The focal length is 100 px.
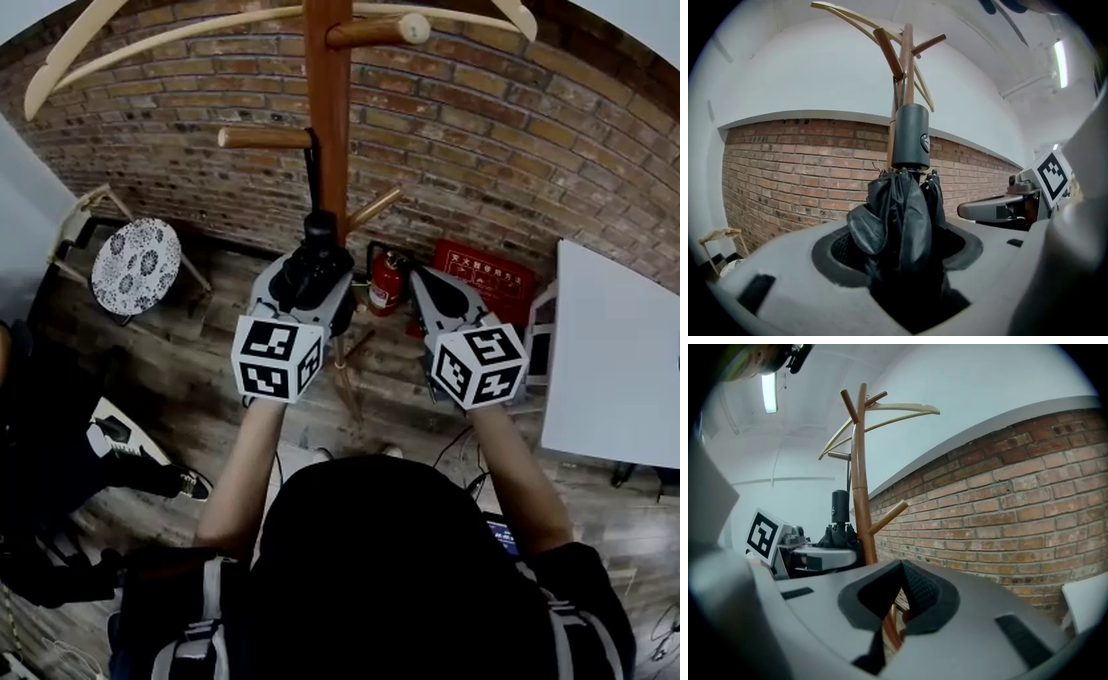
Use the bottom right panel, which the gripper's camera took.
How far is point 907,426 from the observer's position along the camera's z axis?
0.462 meters

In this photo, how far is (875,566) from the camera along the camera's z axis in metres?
0.084

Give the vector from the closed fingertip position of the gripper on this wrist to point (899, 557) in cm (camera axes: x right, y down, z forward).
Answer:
(-0.2, 36.9, 73.7)

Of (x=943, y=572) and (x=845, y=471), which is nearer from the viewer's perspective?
(x=943, y=572)

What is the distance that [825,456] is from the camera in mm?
1636

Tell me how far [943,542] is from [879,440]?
0.881m

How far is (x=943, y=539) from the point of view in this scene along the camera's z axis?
518 mm

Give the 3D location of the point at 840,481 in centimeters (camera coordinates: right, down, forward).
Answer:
(-121.1, -57.8, 178.5)

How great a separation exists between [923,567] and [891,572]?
3.1cm

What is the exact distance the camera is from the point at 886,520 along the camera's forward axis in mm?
183

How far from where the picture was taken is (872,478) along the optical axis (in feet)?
2.713

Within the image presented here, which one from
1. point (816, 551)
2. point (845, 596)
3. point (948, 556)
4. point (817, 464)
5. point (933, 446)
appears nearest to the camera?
point (845, 596)

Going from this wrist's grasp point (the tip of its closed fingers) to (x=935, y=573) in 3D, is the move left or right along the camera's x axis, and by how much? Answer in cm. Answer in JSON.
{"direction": "right", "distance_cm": 3.6}

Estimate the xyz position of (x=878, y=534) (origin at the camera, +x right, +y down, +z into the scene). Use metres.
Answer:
(-0.269, 0.284, 1.144)

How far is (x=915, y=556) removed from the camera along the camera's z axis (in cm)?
69.6

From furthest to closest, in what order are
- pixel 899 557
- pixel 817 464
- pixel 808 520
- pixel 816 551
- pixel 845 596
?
pixel 817 464, pixel 808 520, pixel 899 557, pixel 816 551, pixel 845 596

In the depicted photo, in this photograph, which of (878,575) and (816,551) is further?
(816,551)

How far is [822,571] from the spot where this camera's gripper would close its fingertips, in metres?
0.115

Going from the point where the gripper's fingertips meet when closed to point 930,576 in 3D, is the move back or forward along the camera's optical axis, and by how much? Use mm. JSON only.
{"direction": "back", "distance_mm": 38}

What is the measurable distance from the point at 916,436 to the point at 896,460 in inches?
7.42

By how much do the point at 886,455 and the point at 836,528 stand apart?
2.121ft

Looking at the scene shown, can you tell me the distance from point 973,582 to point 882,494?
0.977 metres

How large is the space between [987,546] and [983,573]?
0.143 m

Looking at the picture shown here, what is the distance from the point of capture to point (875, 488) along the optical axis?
2.619 ft

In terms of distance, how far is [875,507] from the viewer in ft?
3.699

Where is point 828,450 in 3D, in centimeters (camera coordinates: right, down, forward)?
(-26.8, -22.5, 28.4)

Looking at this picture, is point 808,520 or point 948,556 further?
point 808,520
